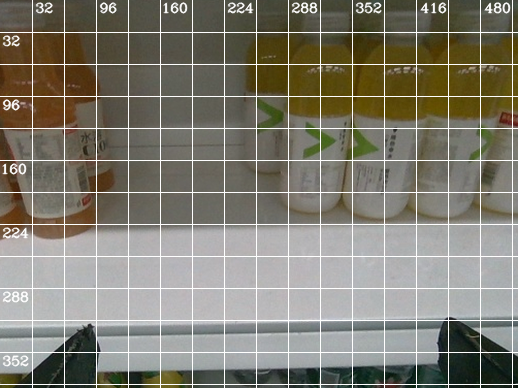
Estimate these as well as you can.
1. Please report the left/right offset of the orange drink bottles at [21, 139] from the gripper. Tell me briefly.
Roughly 0.178 meters left for the orange drink bottles at [21, 139].
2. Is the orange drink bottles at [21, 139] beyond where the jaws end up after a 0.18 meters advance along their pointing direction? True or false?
true
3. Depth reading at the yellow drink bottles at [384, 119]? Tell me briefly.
Roughly 0.368 meters from the viewpoint.
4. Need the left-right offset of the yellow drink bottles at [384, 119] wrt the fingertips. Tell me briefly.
Looks like 0.132 meters right.
